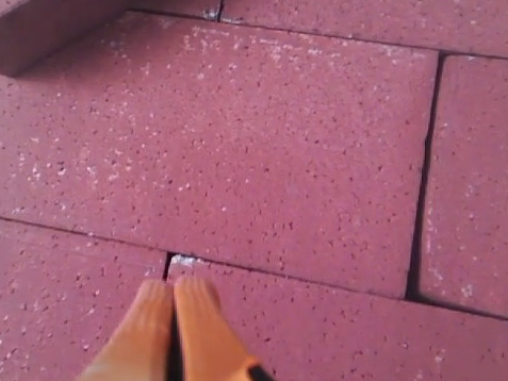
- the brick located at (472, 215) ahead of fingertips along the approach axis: 116 mm
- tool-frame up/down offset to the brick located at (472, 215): down by 28 mm
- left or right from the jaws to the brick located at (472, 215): right
